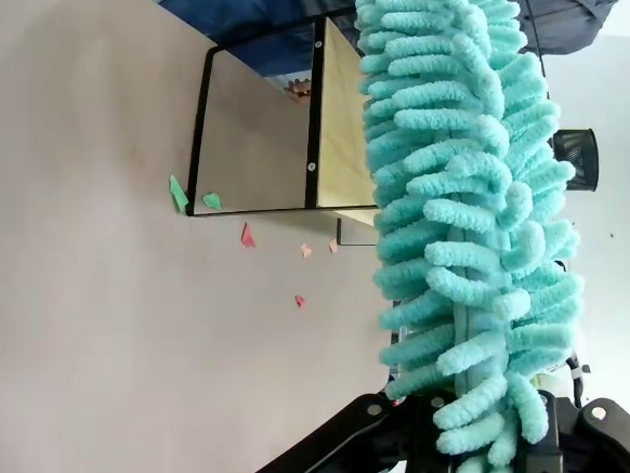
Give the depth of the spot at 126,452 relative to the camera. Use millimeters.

337 millimeters

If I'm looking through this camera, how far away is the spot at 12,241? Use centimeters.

25 centimeters

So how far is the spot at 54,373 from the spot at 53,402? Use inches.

1 inch

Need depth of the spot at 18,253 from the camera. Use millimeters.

253 millimeters

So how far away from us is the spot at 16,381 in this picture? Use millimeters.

233 millimeters

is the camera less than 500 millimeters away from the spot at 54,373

yes

